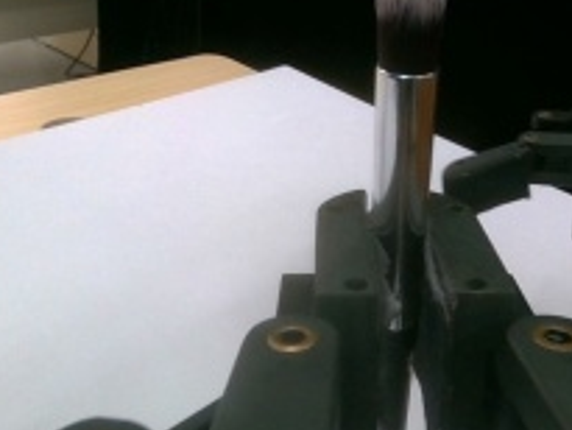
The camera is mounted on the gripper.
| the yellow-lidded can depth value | Yellow-lidded can not visible |
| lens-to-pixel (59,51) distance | 206.8 centimeters |
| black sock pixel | No black sock in view |
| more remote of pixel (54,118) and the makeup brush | Pixel (54,118) |
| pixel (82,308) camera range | 31.1 centimeters |
